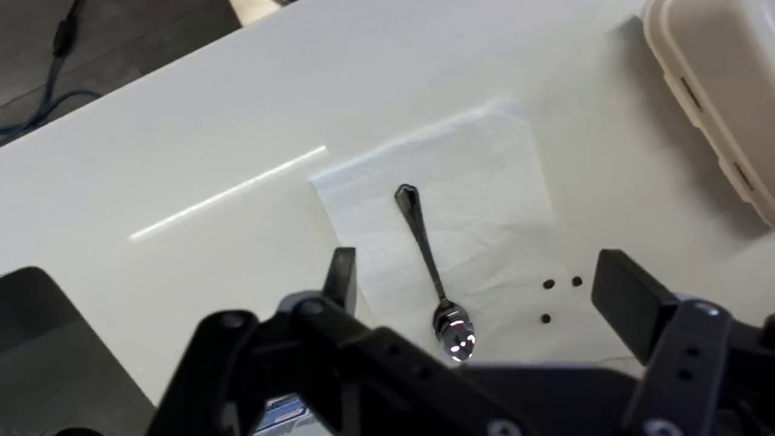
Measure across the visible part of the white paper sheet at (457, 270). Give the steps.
Actual size ≈ 17.7 cm
Edge pixels: (370, 309), (554, 228)
Apparent size = sqrt((554 - 370)^2 + (309 - 228)^2) = 201 px
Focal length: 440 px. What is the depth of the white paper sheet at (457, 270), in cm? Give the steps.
Distance from the camera = focal length * actual size / apparent size = 440 * 17.7 / 201 = 38.7 cm
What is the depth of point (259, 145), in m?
0.352
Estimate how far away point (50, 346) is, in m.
0.395
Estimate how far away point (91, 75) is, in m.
1.170
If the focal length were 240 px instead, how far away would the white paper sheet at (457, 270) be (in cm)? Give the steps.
Distance from the camera = focal length * actual size / apparent size = 240 * 17.7 / 201 = 21.1 cm
